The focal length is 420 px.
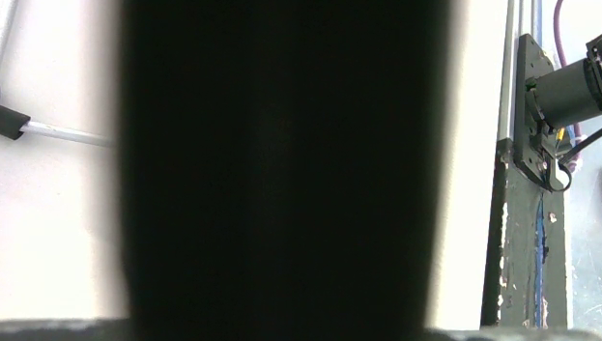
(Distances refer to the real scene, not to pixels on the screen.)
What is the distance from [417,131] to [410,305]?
13.4 cm

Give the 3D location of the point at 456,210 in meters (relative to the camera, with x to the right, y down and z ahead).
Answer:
(0.125, 0.032, 0.333)

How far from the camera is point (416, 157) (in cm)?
31.8

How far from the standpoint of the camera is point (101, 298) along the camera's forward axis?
16.9cm

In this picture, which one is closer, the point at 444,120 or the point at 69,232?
the point at 69,232

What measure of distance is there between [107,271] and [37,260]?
2.6 cm

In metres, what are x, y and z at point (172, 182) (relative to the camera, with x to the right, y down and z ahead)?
(-0.061, 0.006, 0.199)

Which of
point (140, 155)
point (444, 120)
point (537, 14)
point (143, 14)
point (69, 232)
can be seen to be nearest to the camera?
point (69, 232)

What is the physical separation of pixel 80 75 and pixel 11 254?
0.269ft

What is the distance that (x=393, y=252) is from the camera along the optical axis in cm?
27.3

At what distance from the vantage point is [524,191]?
398mm

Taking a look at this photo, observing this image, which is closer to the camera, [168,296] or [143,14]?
[168,296]

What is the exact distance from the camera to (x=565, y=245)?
422 mm

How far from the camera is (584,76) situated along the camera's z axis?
406mm

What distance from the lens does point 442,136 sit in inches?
13.65

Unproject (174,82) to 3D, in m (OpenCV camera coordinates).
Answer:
(-0.064, -0.044, 0.214)

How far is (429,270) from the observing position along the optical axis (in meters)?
0.293

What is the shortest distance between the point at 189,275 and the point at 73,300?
1.88 inches

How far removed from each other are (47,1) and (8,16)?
19mm

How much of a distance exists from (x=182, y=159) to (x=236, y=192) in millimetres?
31

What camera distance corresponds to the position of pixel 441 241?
309 millimetres

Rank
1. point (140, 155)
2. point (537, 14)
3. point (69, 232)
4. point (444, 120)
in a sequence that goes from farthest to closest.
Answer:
point (537, 14) > point (444, 120) > point (140, 155) > point (69, 232)

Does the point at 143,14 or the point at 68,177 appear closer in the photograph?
the point at 68,177
